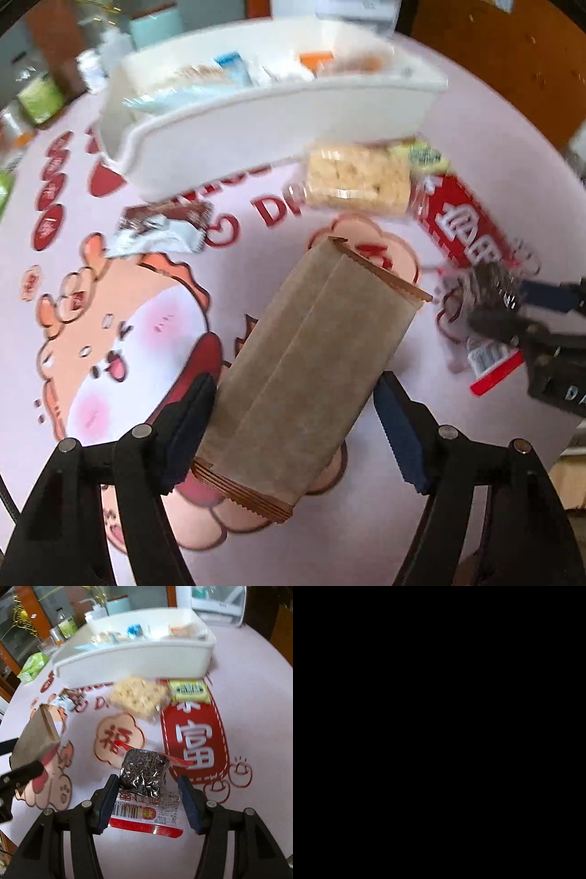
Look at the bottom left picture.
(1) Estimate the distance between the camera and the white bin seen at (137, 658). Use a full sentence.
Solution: Measured from the camera, the white bin seen at (137, 658) is 7.7 inches away.
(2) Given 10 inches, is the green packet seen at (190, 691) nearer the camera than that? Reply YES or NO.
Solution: YES
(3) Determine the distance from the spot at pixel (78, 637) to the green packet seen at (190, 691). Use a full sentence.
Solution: A string stretched from the spot at pixel (78, 637) to the green packet seen at (190, 691) would measure 12.8 inches.
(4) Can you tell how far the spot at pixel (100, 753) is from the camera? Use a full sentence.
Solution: The camera depth at the spot at pixel (100, 753) is 7.6 inches.
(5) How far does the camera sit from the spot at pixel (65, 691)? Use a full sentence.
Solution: The depth of the spot at pixel (65, 691) is 9.9 inches.
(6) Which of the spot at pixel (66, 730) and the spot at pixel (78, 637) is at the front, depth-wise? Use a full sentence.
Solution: In this photo, of the spot at pixel (66, 730) and the spot at pixel (78, 637), the one closer to the camera is the spot at pixel (66, 730).
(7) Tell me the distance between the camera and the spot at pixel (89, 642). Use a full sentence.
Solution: From where the picture was taken, the spot at pixel (89, 642) is about 12.6 inches away.
